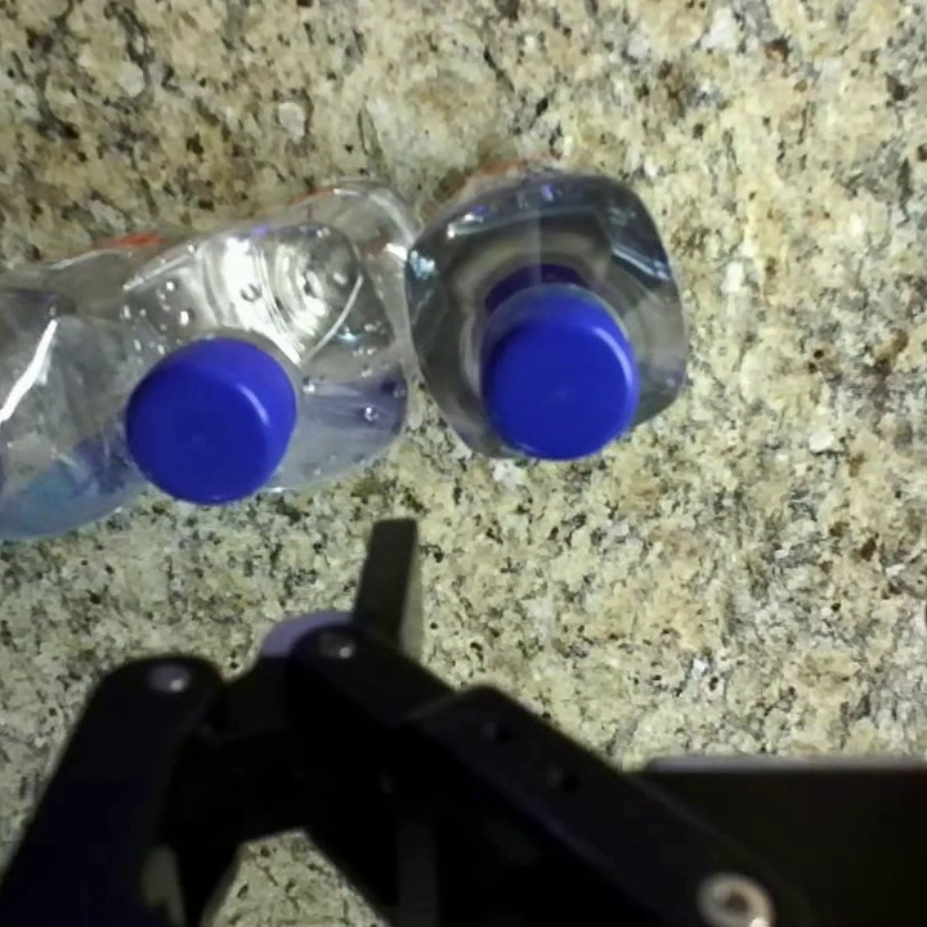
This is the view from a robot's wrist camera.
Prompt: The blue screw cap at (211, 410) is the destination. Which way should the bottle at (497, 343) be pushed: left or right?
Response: Left.

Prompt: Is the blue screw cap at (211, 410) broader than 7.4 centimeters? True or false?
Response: False.

